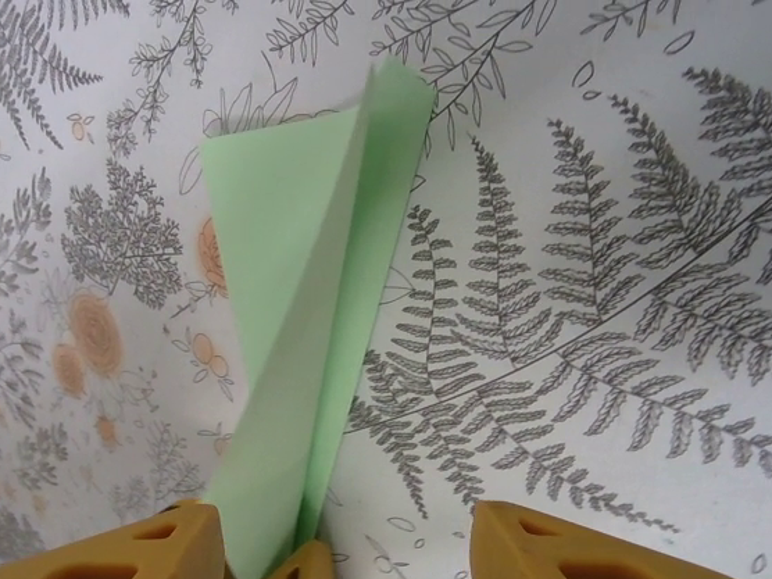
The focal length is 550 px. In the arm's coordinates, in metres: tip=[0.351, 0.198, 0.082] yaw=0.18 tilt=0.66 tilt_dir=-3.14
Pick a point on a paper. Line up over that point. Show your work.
Paper: pixel (292, 221)
Going straight down, the gripper lands at: (501, 393)
Gap right in the picture ~ -0.068 m
Gap up in the picture ~ 0.039 m
Picture right, in the arm's axes = (cos(yaw), sin(yaw)) = (cos(0.18), sin(0.18)) = (0.984, 0.179)
Picture up, in the arm's axes = (-sin(yaw), cos(yaw)) = (-0.179, 0.984)
Move = gap right * picture right + gap up * picture up = -0.068 * (0.984, 0.179) + 0.039 * (-0.179, 0.984) = (-0.074, 0.026) m
New position = tip + move = (0.351, 0.198) + (-0.074, 0.026) = (0.277, 0.224) m
Distance to move = sqrt((-0.074)**2 + 0.026**2) = 0.078 m
Lined up before the move (within 0.02 m)? 0.078 >= 0.02, so no
